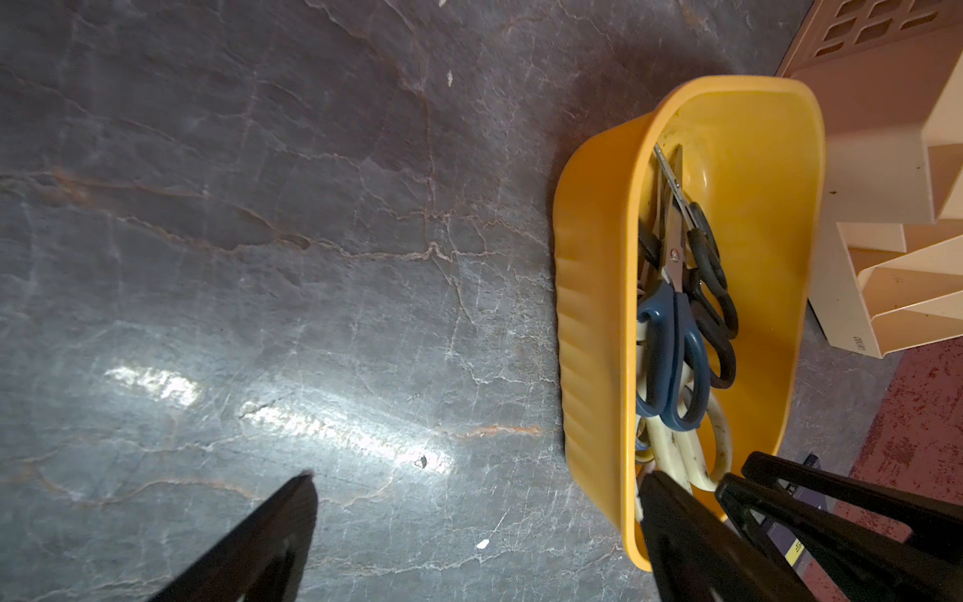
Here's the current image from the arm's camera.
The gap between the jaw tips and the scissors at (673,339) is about 13.5 cm.
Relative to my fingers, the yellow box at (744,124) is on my right.
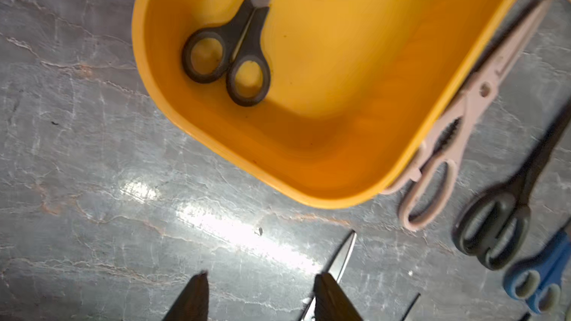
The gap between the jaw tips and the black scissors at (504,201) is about 25.5 cm.
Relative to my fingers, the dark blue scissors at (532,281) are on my right.
